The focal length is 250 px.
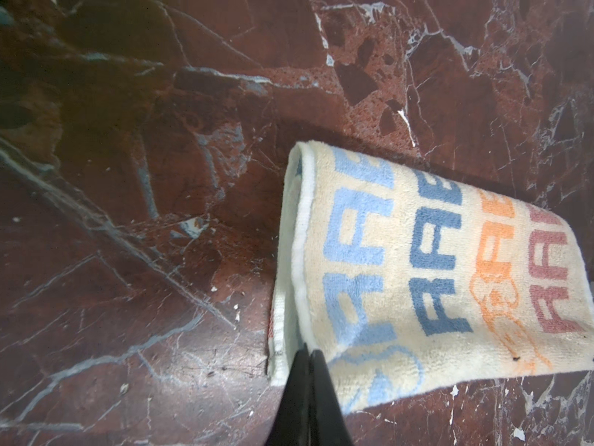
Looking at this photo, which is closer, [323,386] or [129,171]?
[323,386]

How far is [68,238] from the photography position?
11.5 cm

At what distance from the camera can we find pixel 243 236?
5.56 inches

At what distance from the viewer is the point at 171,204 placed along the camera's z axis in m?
0.128

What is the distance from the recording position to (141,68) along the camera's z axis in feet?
0.392

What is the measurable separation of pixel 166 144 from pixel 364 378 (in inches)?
5.53

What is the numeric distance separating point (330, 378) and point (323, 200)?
7.4 cm

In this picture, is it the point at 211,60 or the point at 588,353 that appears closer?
the point at 211,60

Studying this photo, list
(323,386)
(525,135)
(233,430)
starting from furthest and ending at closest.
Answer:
1. (525,135)
2. (233,430)
3. (323,386)

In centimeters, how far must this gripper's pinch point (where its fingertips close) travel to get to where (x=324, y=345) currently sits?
2.6

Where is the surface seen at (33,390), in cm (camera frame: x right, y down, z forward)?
(-11.4, 6.7, 11.5)

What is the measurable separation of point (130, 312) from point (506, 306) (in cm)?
24.5

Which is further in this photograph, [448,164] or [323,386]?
[448,164]

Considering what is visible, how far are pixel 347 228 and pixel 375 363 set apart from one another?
64 mm

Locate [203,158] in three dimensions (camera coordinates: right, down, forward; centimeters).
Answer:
(-4.8, -3.1, 13.1)

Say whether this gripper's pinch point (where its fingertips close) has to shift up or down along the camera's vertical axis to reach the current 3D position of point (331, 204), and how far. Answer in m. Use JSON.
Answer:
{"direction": "up", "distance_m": 0.059}

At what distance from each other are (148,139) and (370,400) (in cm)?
15.5

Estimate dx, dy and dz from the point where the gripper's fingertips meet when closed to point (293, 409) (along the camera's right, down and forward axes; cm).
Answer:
(-0.5, -0.5, -2.8)

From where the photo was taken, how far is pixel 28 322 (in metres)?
0.113

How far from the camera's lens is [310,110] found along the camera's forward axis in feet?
0.491

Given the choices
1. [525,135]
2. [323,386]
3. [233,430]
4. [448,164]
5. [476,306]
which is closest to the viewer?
[323,386]

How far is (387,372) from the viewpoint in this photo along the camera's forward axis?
12.1 cm

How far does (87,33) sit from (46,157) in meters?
0.053

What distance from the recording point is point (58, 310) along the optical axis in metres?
0.116

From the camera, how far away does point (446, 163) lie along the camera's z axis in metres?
0.193

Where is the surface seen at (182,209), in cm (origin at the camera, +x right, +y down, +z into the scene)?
(-5.7, -0.6, 13.0)

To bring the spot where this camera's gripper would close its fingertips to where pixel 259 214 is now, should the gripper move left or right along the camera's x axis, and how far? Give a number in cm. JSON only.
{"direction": "left", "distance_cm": 2.5}
